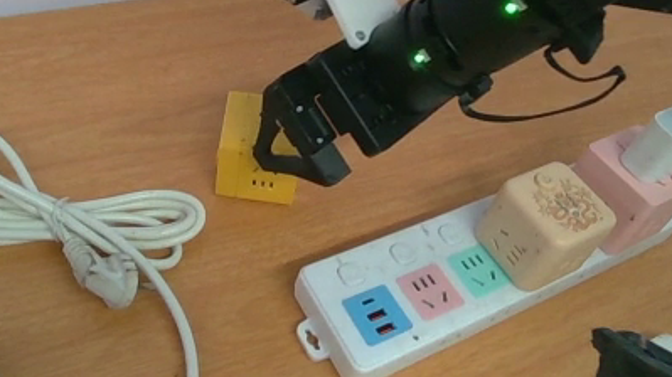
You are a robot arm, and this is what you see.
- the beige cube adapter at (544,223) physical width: 7.5 centimetres.
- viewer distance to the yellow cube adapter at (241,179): 47.8 centimetres.
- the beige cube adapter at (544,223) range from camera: 40.1 centimetres.
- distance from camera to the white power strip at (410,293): 42.2 centimetres.
